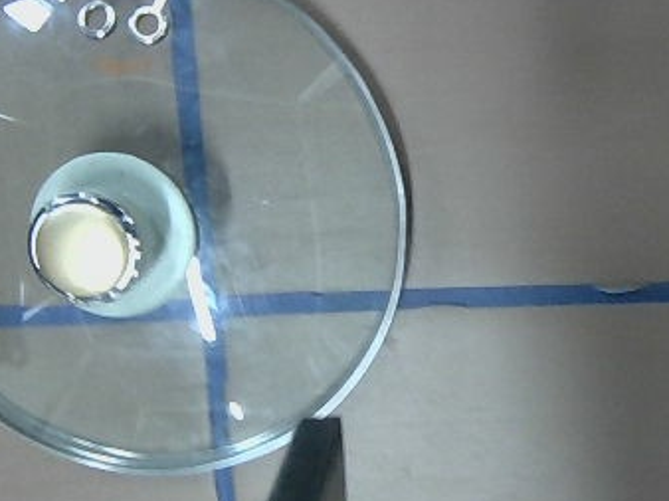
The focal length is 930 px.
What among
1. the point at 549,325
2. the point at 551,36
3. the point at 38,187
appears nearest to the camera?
the point at 551,36

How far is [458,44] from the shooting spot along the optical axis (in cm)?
38.1

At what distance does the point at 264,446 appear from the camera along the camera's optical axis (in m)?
0.434

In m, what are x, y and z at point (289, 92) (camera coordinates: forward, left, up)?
(0.398, 0.019, 0.067)

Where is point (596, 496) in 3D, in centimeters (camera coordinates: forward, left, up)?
(41.8, -12.1, -11.4)

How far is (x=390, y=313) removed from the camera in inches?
16.22

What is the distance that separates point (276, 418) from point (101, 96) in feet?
0.535

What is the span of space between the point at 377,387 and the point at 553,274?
9.6 centimetres

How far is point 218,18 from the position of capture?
396 millimetres

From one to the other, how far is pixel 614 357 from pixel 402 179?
0.123 meters

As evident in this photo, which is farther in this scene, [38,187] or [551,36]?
[38,187]

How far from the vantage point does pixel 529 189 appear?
39.0cm

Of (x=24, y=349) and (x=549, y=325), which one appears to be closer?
(x=549, y=325)

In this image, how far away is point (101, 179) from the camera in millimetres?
377

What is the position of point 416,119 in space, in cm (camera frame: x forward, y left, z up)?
(39.2, -3.5, 5.5)

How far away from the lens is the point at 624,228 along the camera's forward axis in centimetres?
38.6

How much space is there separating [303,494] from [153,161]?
1.014ft

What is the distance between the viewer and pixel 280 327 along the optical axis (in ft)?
1.394

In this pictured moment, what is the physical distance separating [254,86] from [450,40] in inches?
3.37

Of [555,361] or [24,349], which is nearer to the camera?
[555,361]

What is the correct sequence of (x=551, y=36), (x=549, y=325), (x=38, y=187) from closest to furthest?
(x=551, y=36), (x=549, y=325), (x=38, y=187)

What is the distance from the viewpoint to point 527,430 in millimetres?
416

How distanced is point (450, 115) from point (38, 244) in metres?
0.169
